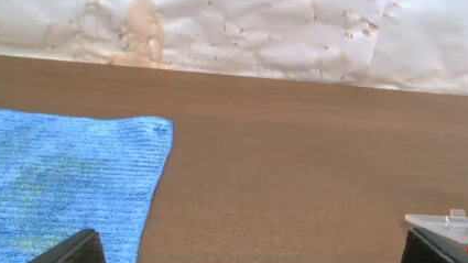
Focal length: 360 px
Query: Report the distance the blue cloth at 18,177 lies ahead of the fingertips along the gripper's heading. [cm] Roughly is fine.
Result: 19
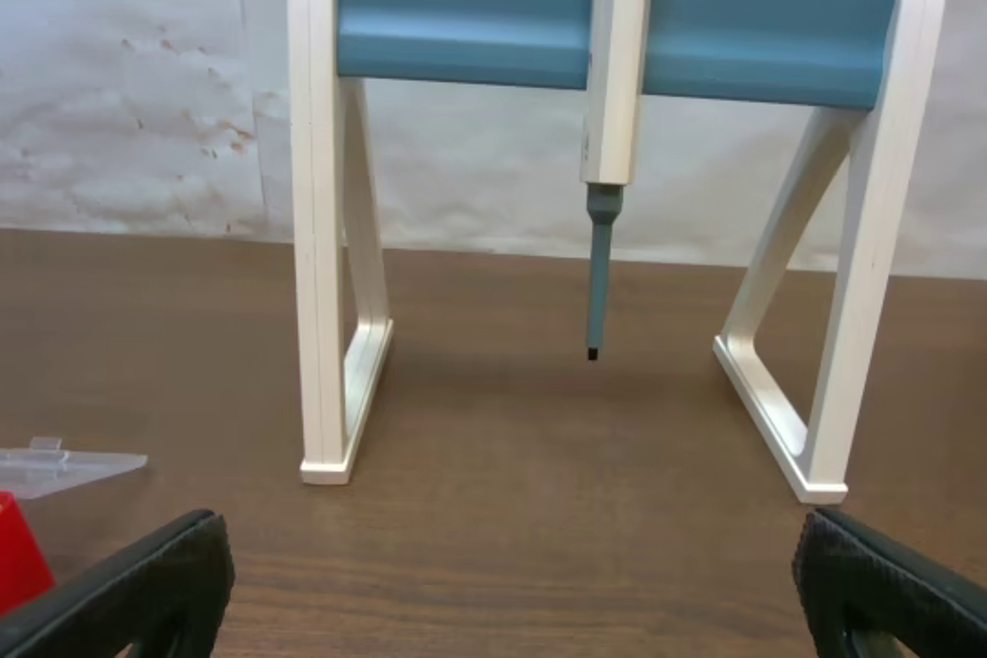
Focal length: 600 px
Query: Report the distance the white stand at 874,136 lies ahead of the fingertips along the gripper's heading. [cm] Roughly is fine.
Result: 22
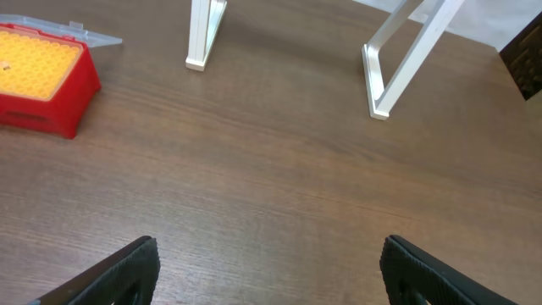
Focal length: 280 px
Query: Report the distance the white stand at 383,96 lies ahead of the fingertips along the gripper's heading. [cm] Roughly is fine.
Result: 33
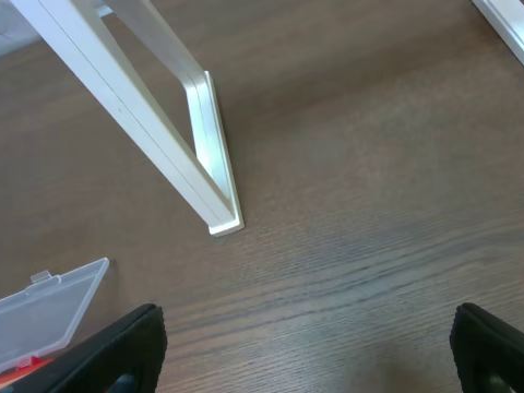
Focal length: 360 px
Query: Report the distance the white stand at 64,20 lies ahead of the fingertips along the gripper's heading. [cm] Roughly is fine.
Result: 9
